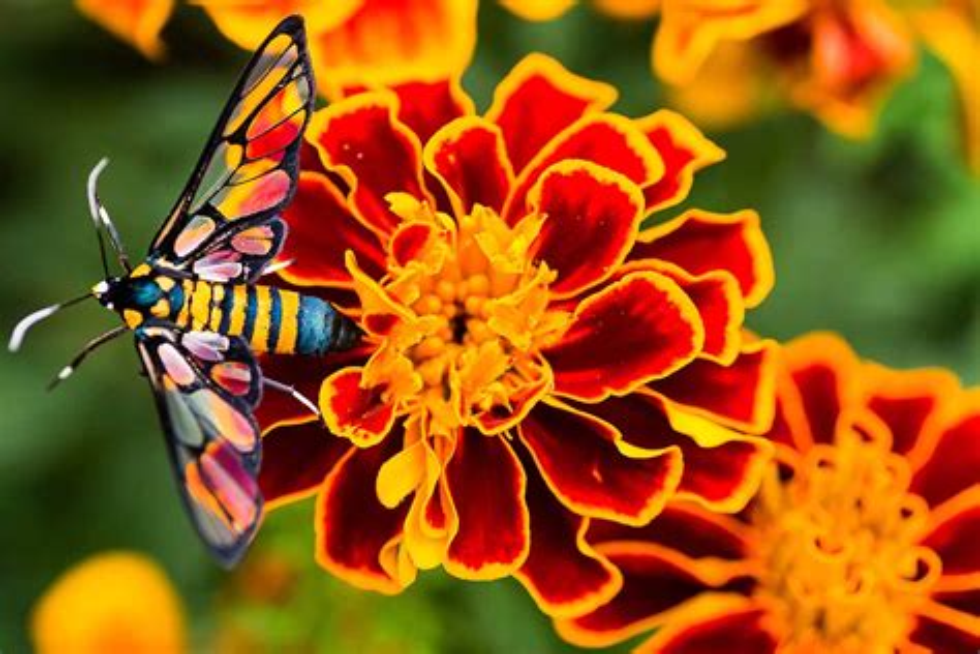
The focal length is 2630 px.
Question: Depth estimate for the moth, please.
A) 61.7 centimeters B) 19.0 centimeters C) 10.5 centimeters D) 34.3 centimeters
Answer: B

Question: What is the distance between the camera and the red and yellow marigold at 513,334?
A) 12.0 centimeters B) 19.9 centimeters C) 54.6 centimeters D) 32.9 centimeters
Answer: B

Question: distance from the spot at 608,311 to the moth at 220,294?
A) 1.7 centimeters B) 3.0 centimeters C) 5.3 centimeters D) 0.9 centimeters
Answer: B

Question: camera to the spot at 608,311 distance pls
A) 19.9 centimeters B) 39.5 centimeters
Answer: A

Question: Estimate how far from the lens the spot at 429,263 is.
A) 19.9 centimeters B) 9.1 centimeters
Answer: A

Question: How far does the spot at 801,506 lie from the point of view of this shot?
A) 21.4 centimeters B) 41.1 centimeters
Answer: A

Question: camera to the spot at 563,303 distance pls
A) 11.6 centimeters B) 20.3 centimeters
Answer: B

